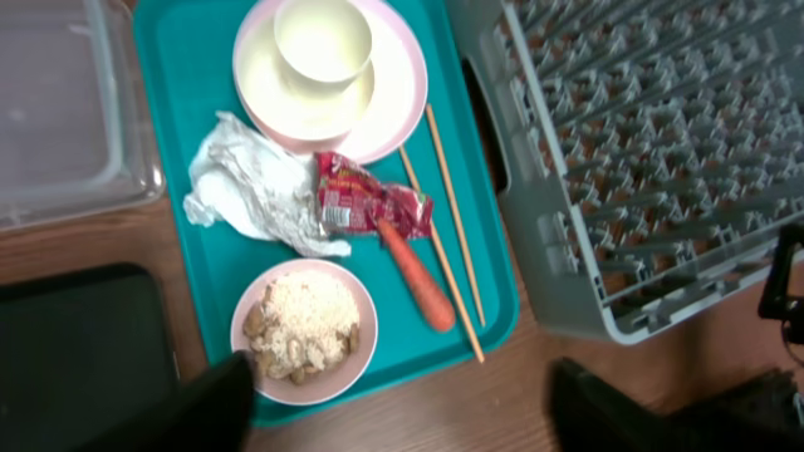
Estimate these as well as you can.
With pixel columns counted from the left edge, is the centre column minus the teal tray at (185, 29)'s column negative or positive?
positive
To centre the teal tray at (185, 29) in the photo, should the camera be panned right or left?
left
